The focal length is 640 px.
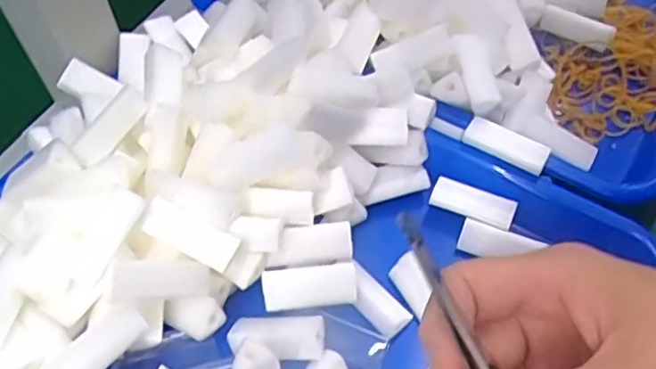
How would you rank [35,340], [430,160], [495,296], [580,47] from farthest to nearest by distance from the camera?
[580,47] > [430,160] > [35,340] > [495,296]

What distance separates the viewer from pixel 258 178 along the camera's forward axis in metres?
0.32

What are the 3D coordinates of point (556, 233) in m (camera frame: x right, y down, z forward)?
(0.124, 0.026, 0.346)

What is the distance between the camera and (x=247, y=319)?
0.31 meters

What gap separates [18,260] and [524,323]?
218 millimetres

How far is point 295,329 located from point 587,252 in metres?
0.14

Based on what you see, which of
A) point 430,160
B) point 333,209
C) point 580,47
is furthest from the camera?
point 580,47

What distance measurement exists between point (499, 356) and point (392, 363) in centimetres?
9.8

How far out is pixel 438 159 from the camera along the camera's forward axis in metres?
0.36

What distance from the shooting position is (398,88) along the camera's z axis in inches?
13.82

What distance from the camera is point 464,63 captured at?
14.11 inches

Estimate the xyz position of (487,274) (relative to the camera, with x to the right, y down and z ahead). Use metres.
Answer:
(0.056, 0.032, 0.224)

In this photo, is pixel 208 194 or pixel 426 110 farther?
pixel 426 110

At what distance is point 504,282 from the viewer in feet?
0.73

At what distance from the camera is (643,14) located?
440mm

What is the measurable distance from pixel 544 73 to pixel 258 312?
0.23 m

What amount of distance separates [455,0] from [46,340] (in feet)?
0.92

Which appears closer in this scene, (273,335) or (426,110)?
(273,335)

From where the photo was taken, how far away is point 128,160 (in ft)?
1.04

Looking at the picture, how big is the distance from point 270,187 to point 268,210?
1.2 centimetres

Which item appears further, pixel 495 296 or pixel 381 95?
pixel 381 95

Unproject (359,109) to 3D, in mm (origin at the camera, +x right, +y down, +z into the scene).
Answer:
(17, -40, 336)

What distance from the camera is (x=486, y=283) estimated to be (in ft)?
0.73
